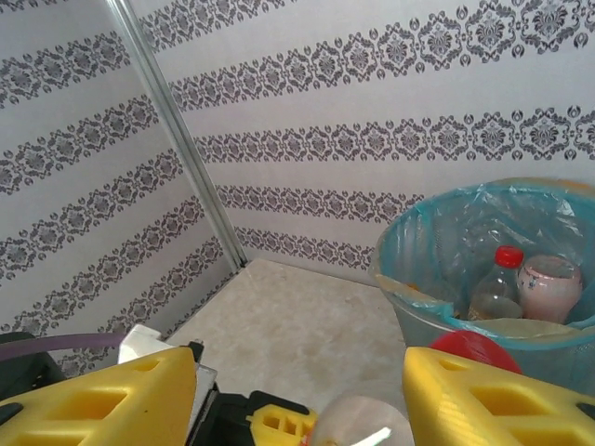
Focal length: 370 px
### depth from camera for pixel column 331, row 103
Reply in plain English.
The depth is 24.5 in.

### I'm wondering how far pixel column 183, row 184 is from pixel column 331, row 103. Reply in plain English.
About 19.0 in.

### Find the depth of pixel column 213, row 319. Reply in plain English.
34.8 in.

